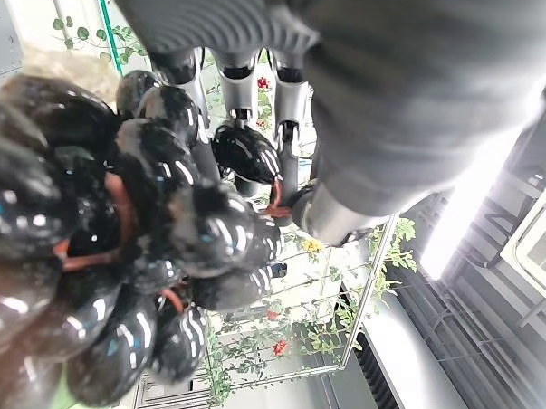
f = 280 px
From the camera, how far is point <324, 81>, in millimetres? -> around 70 millimetres
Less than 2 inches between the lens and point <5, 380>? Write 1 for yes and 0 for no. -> 0
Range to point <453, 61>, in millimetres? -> around 52 millimetres
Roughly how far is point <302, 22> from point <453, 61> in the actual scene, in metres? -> around 0.033 metres
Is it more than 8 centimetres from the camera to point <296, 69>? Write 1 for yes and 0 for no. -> 1
